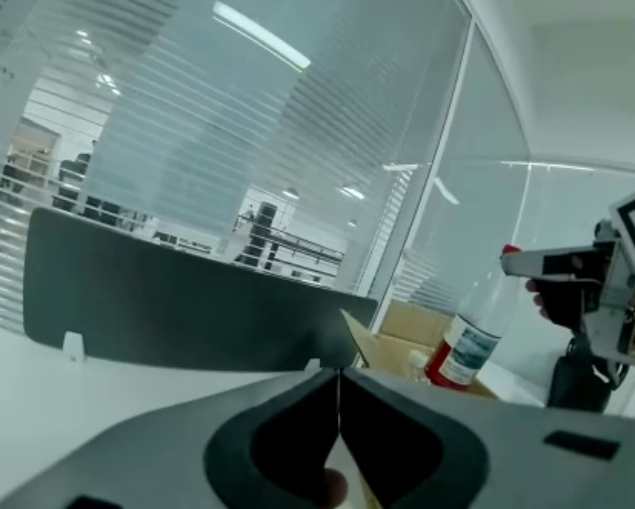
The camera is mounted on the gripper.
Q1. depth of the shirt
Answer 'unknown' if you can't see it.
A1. unknown

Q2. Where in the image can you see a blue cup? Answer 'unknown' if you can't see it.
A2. unknown

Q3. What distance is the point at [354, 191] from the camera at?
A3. 61.8 cm.

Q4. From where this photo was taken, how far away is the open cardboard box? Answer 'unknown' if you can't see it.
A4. 49.7 cm.

